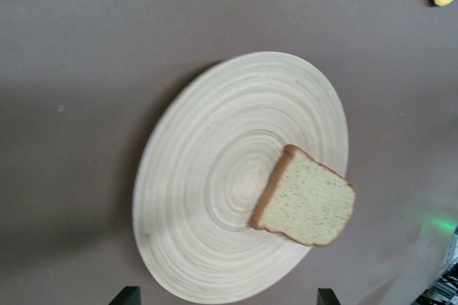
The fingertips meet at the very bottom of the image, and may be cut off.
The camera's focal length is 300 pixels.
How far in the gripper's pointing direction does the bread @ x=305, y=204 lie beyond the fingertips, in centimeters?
Looks like 23.7 centimeters.
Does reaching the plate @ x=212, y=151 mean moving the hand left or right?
Left, I think.
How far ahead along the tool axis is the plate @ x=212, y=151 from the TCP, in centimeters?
16.0 centimeters forward.
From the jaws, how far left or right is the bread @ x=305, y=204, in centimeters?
Roughly 8.5 centimeters to the right.
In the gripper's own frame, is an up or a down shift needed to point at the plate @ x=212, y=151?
You'd move up.
